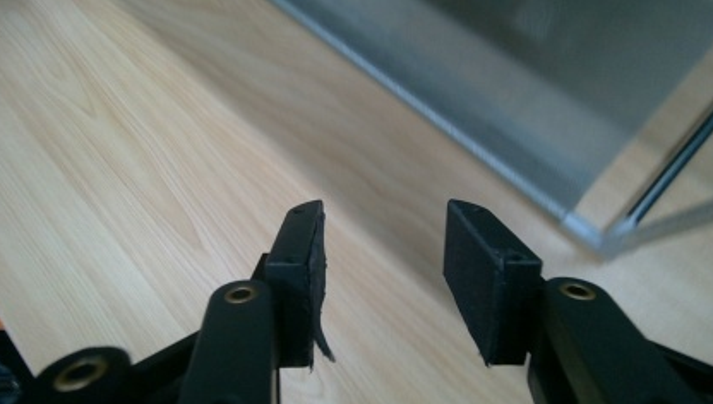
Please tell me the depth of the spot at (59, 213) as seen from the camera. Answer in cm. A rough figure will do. That's 26 cm.
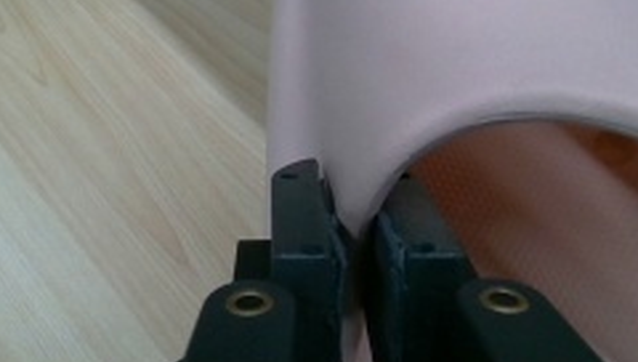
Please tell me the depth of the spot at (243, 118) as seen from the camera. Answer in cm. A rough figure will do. That's 34 cm.
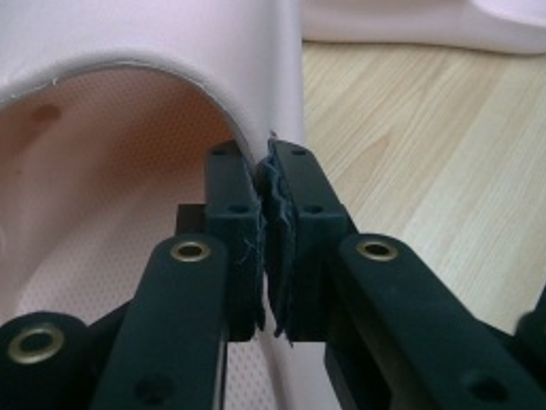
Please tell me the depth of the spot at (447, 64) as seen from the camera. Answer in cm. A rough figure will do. That's 33 cm.
